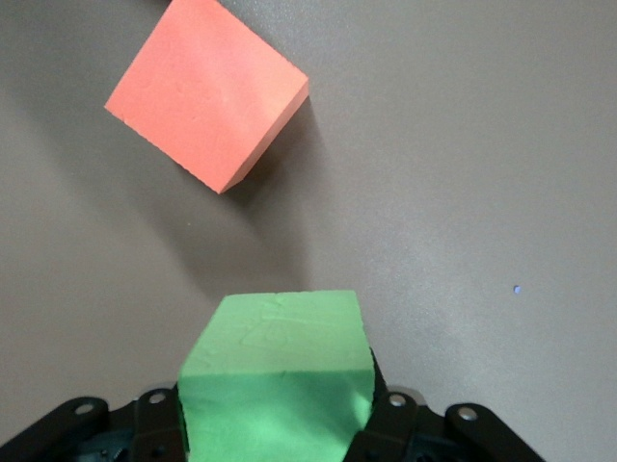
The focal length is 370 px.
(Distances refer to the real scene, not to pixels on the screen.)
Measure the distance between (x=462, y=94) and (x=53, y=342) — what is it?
0.980 feet

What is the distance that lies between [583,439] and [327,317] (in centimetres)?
25.4

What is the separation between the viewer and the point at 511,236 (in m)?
0.229

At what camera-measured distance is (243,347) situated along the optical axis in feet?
0.398

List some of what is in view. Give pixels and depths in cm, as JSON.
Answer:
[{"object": "orange block", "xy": [208, 91], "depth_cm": 15.2}, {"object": "green block", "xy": [276, 374], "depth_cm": 10.8}]

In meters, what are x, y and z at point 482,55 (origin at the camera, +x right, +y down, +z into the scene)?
(0.094, -0.099, 0.204)

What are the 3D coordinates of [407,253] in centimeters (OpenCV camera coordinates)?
(5.9, 1.2, 23.1)

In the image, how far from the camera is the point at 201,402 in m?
0.110

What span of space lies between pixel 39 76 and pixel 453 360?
30.4 centimetres

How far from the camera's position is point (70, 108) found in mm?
210

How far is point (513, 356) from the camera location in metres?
0.250

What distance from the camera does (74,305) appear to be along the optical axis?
0.239m

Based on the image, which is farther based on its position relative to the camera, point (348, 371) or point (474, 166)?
point (474, 166)

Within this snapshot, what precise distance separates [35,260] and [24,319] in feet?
0.140

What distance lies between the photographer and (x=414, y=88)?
20.8 cm

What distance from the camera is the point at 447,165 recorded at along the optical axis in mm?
218

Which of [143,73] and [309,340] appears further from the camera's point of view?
[143,73]

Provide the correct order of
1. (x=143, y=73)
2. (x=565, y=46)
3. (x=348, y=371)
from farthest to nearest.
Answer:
(x=565, y=46), (x=143, y=73), (x=348, y=371)
